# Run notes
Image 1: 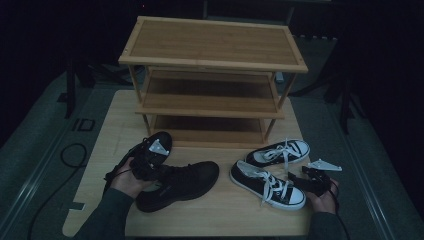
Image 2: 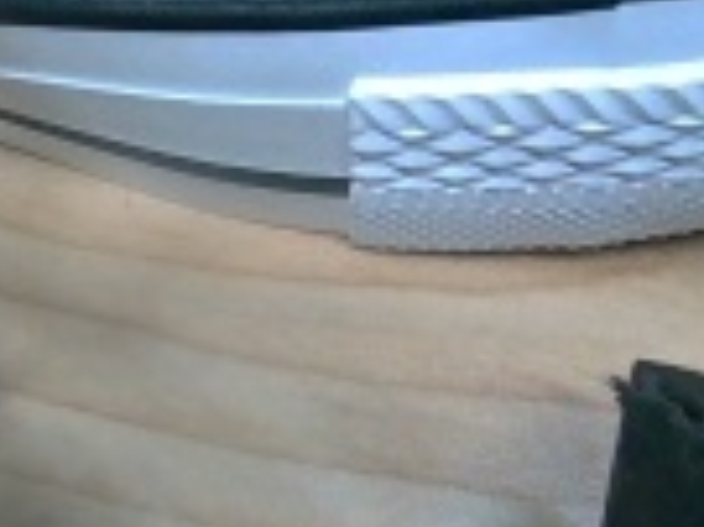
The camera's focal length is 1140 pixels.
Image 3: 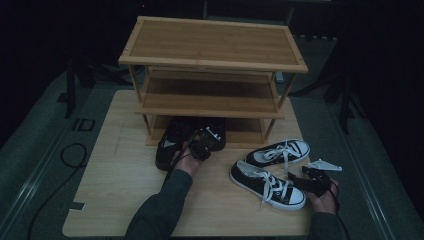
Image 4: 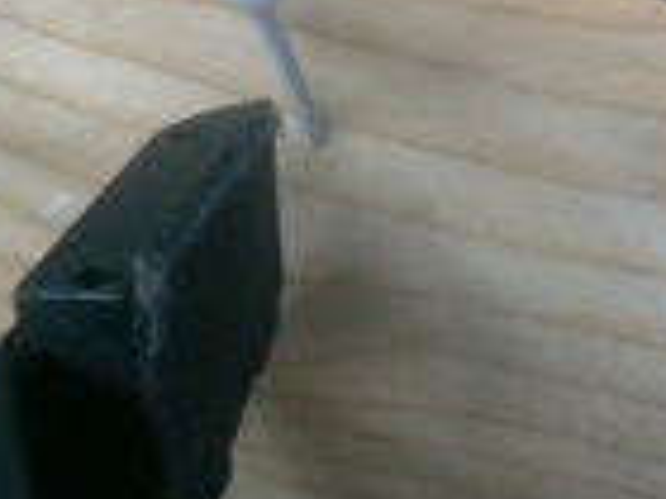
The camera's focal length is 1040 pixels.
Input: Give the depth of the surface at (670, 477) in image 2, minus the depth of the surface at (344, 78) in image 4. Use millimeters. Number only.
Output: -38
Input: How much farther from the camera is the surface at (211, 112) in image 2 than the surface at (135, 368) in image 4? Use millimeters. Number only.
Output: 39
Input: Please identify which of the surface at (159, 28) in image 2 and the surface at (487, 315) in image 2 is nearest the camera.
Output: surface at (159, 28) in image 2
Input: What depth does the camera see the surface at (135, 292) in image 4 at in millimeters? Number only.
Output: 67
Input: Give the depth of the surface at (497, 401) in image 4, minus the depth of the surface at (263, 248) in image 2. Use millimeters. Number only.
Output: -22
